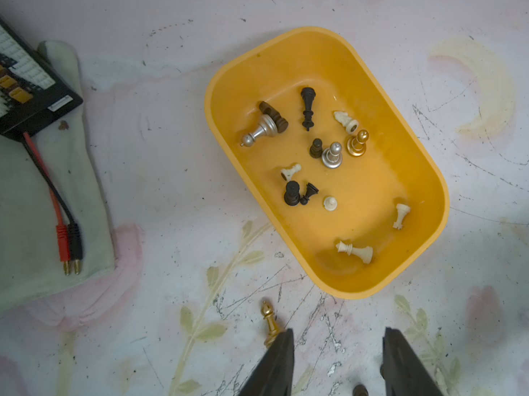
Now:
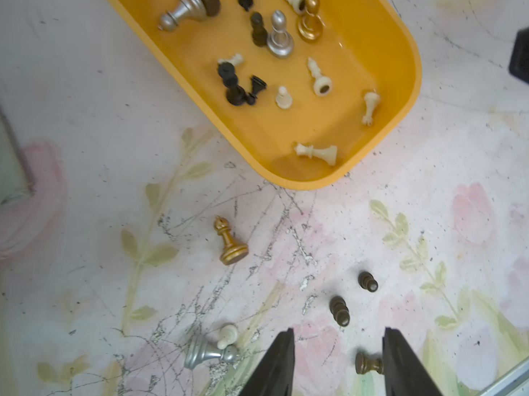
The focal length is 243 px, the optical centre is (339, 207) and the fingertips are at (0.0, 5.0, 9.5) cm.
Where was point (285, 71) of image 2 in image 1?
[333, 179]
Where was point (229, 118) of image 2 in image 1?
[283, 215]
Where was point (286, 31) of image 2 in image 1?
[339, 152]
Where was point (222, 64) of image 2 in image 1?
[287, 176]
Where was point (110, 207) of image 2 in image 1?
[175, 285]
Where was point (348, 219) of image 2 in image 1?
[375, 311]
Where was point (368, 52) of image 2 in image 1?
[403, 172]
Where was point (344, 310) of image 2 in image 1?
out of view
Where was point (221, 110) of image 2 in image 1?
[277, 208]
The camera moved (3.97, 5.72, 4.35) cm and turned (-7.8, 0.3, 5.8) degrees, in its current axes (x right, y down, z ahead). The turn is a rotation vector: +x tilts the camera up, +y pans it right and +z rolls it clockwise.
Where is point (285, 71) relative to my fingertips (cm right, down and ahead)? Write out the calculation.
Match in image 1: (333, 179)
Lens distortion: small, but non-square pixels can throw off triangulation
Depth by eye: about 24.3 cm
Right of the camera: about -5.4 cm
Down from the camera: about -12.8 cm
From the fingertips = (right, down, depth) - fingertips = (-5.4, -12.8, 24.3) - (0.0, 5.0, 9.5) = (-5.4, -17.8, 14.8) cm
Between the fingers? no
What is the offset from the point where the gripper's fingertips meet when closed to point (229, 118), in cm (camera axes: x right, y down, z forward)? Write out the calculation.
Match in image 1: (283, 215)
Lens distortion: small, but non-square pixels can throw off triangulation
Depth by eye: about 23.0 cm
Right of the camera: about -10.4 cm
Down from the camera: about -8.0 cm
From the fingertips = (right, down, depth) - fingertips = (-10.4, -8.0, 23.0) - (0.0, 5.0, 9.5) = (-10.4, -13.0, 13.5) cm
Between the fingers? no
